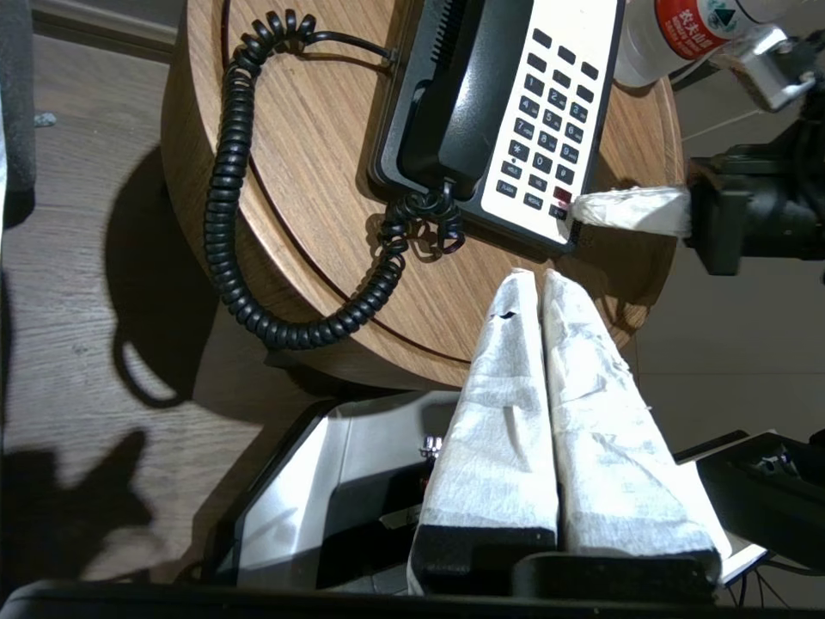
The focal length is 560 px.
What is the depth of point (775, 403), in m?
1.079
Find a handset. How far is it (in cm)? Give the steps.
Location: (478, 50)
Edges: (434, 79), (506, 103)
Size in pixels = sqrt((506 - 434)**2 + (103 - 79)**2) = 76 px
Physical size ~ 4.5 cm
Distance = focal length * physical size / size in pixels = 560 * 4.5 / 76 = 33.2 cm
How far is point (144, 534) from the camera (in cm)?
87.3
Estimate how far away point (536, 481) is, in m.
0.082
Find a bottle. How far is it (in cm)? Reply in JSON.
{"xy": [673, 28], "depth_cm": 41.9}
